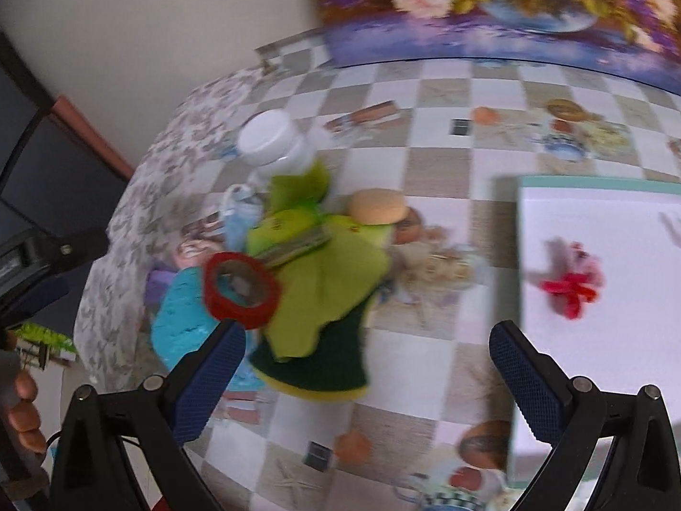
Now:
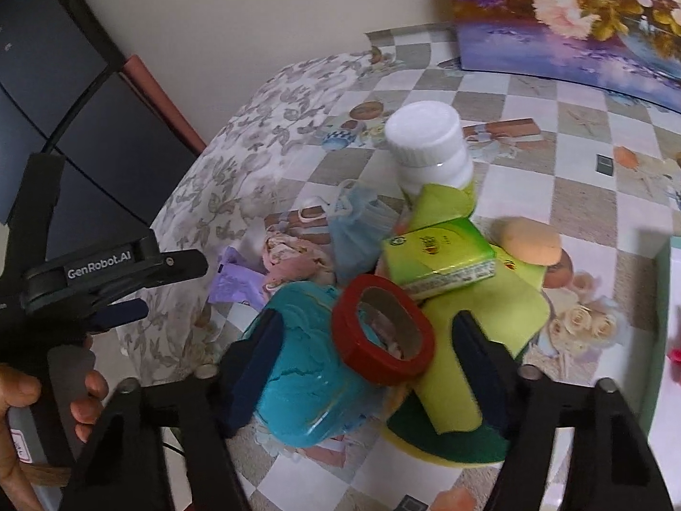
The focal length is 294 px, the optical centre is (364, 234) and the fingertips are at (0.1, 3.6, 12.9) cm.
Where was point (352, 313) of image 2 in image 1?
[212, 279]
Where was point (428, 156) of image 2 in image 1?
[268, 155]
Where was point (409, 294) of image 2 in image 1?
[263, 263]
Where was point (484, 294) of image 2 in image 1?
[326, 255]
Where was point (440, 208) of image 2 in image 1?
[290, 194]
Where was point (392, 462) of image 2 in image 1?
[293, 412]
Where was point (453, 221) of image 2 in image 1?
[303, 202]
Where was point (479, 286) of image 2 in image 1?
[322, 249]
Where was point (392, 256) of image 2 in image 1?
[251, 237]
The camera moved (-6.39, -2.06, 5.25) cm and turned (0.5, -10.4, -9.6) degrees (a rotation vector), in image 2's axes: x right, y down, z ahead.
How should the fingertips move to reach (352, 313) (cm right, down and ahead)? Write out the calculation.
In image 1: (212, 279)
Lens distortion: too large to triangulate
Depth ≈ 13.0 cm
Right of the camera = (x − centre x) × depth ÷ focal length = (352 − 364) × 13.0 ÷ 294 = -0.5 cm
Down from the camera = (y − centre y) × depth ÷ focal length = (313 − 234) × 13.0 ÷ 294 = 3.5 cm
Offset = (right, down, depth) − fingertips = (-0.5, 3.5, 13.0) − (0.1, 3.6, 12.9) = (-0.6, -0.1, 0.1) cm
Would closing now pinch that exact spot? yes
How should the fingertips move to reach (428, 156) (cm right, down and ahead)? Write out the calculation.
In image 1: (268, 155)
Lens distortion: too large to triangulate
Depth ≈ 16.8 cm
Right of the camera ≈ 3.8 cm
Down from the camera ≈ -4.6 cm
Offset = (right, down, depth) − fingertips = (3.8, -4.6, 16.8) − (0.1, 3.6, 12.9) = (3.7, -8.2, 3.9) cm
Would closing now pinch that exact spot? no
